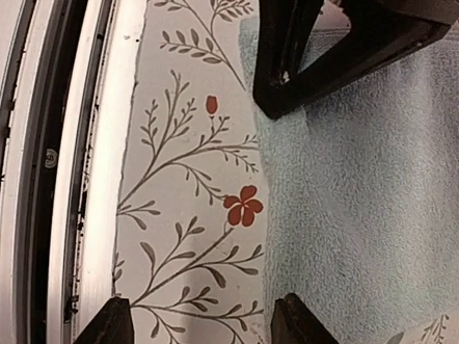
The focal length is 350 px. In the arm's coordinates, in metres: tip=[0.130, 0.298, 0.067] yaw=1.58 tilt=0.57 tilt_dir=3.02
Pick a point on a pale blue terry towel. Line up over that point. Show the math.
Pale blue terry towel: pixel (396, 227)
Going straight down, the gripper lands at: (190, 261)
Gap right in the picture: about 0.109 m
Gap up in the picture: about 0.007 m
Picture right, in the arm's axes = (cos(yaw), sin(yaw)) = (cos(1.58), sin(1.58)) = (-0.009, 1.000)
Picture up, in the arm's axes = (-sin(yaw), cos(yaw)) = (-1.000, -0.009)
Move = gap right * picture right + gap up * picture up = 0.109 * (-0.009, 1.000) + 0.007 * (-1.000, -0.009) = (-0.008, 0.109) m
Target = tip + move = (0.130, 0.298) + (-0.008, 0.109) = (0.122, 0.407) m
Length of the move = sqrt((-0.008)^2 + 0.109^2) = 0.109 m
Lined up before the move (within 0.02 m)? 0.109 >= 0.02, so no
